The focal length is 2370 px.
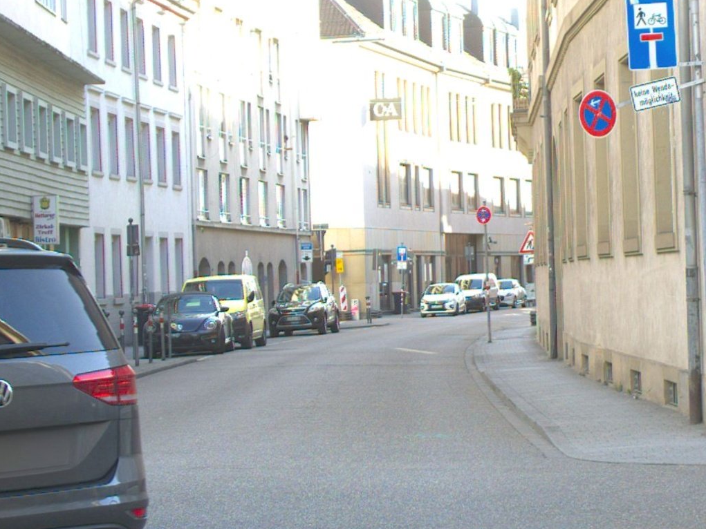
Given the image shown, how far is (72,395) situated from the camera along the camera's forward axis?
9.94 m

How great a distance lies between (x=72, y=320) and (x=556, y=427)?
13497 mm

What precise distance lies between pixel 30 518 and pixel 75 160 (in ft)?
138

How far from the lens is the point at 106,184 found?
55.8m

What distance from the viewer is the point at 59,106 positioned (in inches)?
1938

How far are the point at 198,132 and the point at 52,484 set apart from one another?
60.9 metres

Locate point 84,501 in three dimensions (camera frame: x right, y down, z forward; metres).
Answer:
(-1.12, 0.98, 9.86)

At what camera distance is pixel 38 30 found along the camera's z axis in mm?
44292

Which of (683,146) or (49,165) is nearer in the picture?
(683,146)

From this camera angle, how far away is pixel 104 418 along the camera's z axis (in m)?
9.89

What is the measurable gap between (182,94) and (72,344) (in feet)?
191

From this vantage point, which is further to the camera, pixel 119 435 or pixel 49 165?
pixel 49 165

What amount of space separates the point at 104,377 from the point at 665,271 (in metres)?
16.6

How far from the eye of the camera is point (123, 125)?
59693 millimetres

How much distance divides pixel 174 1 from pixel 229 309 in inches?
587

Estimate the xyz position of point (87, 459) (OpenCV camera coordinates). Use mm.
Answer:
(-1097, 802, 9789)

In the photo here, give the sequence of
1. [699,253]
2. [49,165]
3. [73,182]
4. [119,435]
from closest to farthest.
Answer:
[119,435] → [699,253] → [49,165] → [73,182]

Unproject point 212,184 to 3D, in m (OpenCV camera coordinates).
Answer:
(-4.23, -2.40, 71.49)

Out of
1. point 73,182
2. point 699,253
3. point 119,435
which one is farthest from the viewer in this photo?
point 73,182

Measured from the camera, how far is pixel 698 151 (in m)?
22.8

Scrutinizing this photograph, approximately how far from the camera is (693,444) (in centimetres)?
1992

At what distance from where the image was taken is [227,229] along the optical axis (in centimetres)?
7388

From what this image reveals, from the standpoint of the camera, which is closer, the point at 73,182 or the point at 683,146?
the point at 683,146
